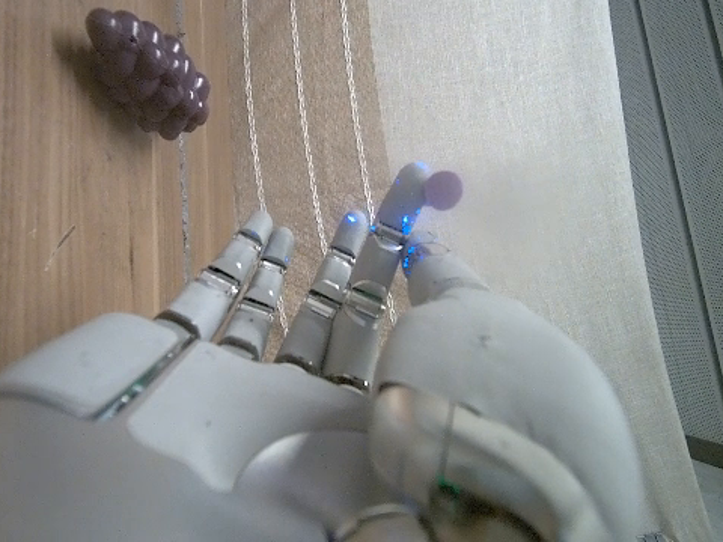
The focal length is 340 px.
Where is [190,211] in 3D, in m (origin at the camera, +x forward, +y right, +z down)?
(0.392, -0.211, -0.067)

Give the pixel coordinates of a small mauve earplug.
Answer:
[446,191]

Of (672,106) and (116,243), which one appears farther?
(672,106)

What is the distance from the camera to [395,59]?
723 millimetres

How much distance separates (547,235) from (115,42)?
0.744m

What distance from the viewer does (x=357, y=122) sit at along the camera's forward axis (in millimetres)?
699

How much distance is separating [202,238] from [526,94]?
698mm

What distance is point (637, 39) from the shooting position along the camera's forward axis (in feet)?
3.912

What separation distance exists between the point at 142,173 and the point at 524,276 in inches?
26.65

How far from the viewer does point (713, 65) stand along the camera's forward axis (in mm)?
1208

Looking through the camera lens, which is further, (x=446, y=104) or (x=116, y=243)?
(x=446, y=104)

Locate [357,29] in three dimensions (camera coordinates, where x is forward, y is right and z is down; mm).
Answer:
(719, -13, -462)

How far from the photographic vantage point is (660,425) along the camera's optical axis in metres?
0.714

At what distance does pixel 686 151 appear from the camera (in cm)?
119.9

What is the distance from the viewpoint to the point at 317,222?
0.666m

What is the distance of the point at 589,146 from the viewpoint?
2.478 ft

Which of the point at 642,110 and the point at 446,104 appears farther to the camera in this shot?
the point at 642,110

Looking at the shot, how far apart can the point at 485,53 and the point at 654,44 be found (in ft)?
2.664
